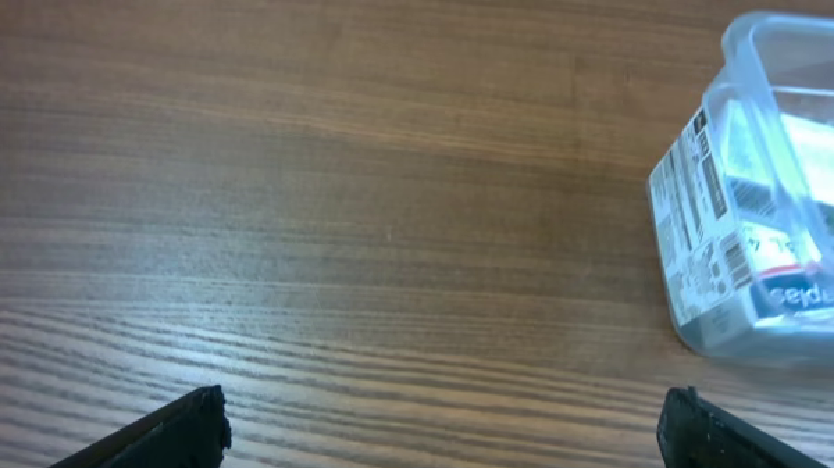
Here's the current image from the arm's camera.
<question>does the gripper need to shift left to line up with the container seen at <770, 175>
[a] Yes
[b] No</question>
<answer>b</answer>
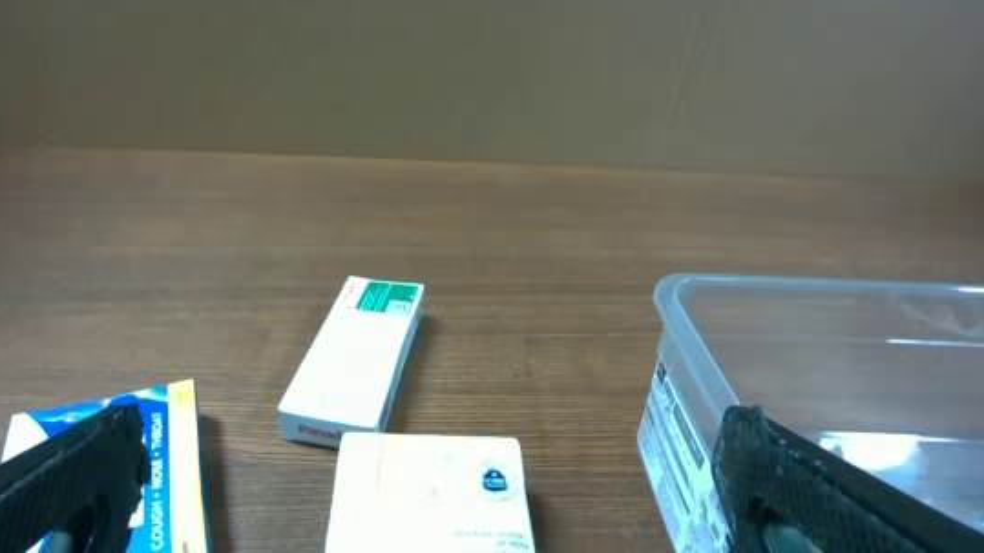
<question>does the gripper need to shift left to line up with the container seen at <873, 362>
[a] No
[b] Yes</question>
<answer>a</answer>
